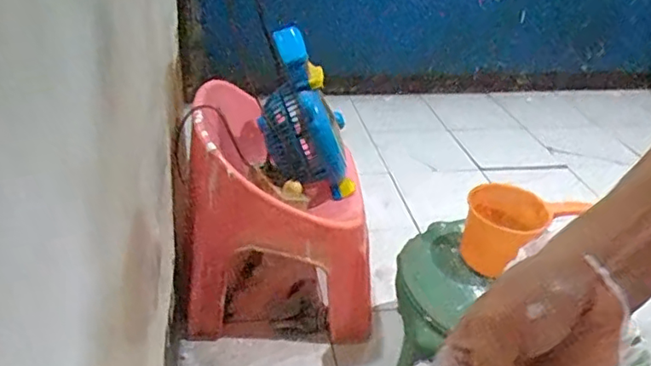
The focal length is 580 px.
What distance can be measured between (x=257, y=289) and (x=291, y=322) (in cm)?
9.8

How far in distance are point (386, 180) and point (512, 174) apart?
43.7cm

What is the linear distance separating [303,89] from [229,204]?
25.5cm

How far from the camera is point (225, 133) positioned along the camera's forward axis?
1084mm

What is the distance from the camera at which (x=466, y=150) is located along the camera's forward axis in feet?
6.259

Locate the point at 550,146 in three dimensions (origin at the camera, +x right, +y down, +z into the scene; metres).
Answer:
(0.760, -0.122, 1.956)

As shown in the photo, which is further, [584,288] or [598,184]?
[598,184]

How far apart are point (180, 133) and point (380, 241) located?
659 mm

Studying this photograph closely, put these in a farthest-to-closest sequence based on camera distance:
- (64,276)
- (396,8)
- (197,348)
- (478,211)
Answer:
(396,8), (197,348), (478,211), (64,276)

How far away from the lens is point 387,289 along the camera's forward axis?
1.369 meters

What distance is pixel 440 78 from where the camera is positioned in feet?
7.216

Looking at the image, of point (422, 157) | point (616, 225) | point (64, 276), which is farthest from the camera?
point (422, 157)

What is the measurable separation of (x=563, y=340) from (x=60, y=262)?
2.296 feet

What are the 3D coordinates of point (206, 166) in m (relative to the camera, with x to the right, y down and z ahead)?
(-0.209, -0.029, 1.006)

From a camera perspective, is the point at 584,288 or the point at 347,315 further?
the point at 347,315

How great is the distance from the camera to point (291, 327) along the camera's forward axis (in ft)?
3.908

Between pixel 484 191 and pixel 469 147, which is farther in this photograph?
pixel 469 147

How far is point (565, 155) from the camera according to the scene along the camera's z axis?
1.920 m

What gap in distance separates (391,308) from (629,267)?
0.950 meters

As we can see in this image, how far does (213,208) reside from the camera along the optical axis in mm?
1064

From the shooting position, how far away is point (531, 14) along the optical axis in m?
2.165

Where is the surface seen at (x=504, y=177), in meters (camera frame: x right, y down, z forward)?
(0.567, -0.018, 1.838)

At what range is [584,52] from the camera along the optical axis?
223.3 cm
